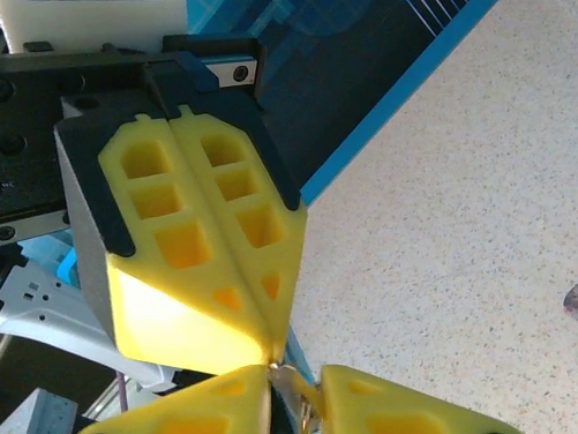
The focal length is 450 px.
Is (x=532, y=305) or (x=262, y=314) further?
(x=532, y=305)

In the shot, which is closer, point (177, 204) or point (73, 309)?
point (177, 204)

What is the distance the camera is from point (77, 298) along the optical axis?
1.429 feet

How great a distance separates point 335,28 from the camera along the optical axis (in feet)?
2.356

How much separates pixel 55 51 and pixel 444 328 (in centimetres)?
43.2

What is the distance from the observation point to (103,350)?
0.441 m

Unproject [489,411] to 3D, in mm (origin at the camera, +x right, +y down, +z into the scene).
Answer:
(171, 165, 381)

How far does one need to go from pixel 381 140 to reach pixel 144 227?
65.2 cm

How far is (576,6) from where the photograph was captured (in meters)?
0.562

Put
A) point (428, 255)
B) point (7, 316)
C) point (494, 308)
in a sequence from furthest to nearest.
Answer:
1. point (428, 255)
2. point (494, 308)
3. point (7, 316)

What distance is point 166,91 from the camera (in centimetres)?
11.6

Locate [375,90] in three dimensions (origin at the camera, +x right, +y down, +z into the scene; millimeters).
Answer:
(151, -220, 787)

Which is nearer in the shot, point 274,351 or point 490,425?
point 490,425

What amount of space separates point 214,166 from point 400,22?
725 mm

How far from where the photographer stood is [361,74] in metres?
0.767

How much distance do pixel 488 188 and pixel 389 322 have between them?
0.188m

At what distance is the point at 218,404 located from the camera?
0.073m

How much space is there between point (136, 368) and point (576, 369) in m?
0.397

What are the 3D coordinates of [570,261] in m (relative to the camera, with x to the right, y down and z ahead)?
(0.251, 0.040, 0.400)

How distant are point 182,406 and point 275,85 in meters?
0.704

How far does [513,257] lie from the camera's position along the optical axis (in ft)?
1.450

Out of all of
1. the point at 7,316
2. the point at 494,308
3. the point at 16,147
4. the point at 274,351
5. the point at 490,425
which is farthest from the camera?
the point at 494,308

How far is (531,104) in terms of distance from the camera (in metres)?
0.528
